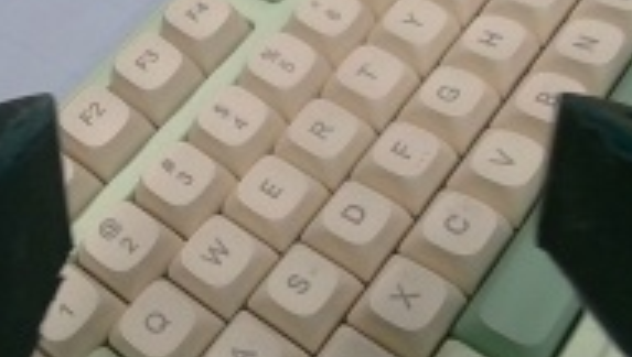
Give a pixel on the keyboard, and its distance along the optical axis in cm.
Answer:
(428,4), 18.0 cm

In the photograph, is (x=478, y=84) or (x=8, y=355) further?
(x=478, y=84)

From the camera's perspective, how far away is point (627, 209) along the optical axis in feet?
0.302

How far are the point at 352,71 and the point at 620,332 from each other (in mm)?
95

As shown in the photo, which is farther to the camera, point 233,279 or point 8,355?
point 233,279

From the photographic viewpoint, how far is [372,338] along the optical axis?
141 millimetres

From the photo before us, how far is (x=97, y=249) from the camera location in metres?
0.151

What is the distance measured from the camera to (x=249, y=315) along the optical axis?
145 mm

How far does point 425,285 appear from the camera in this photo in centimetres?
14.3

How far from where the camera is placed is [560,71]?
6.68 inches

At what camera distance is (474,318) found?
0.140m

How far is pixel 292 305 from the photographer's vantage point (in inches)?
5.63

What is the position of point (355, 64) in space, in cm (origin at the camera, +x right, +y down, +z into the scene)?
(0.9, -2.7, 17.3)

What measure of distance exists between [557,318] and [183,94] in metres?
0.099

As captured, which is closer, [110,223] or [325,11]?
[110,223]

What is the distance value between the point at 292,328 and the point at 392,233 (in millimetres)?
29

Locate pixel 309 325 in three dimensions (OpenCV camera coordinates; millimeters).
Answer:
(-2, 29, 142)

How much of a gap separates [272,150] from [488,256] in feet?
0.178
